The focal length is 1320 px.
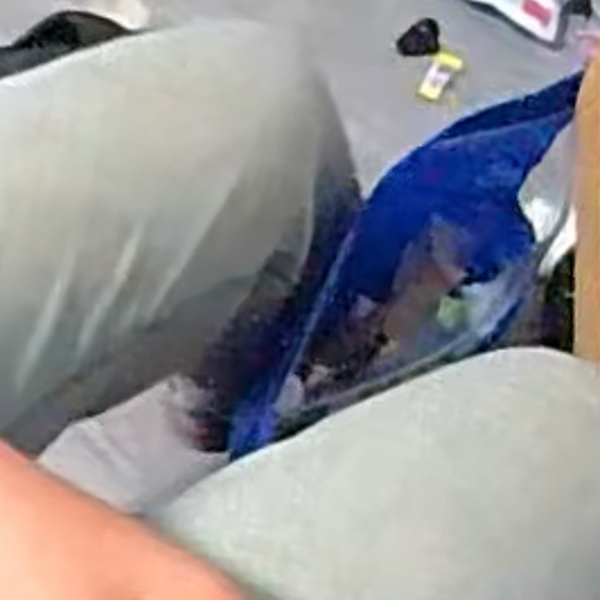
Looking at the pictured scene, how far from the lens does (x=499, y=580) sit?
457 millimetres

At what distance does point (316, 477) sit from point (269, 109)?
0.707ft

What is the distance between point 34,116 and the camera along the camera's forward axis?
56.5 cm

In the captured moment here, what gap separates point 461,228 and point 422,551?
0.508m

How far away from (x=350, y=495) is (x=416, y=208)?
1.647 ft

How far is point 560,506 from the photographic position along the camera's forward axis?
1.554ft

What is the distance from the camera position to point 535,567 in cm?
46.2

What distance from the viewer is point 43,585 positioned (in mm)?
332

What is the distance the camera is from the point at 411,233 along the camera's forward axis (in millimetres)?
948

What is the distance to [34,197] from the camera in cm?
54.7

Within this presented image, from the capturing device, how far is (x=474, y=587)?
45.3 cm

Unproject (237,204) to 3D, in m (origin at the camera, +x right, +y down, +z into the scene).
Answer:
(-0.029, -0.044, 0.622)

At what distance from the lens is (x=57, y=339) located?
22.69 inches

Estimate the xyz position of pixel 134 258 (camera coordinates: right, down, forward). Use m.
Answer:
(-0.071, -0.017, 0.579)

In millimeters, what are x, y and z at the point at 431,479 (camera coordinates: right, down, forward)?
(47, 64, 471)
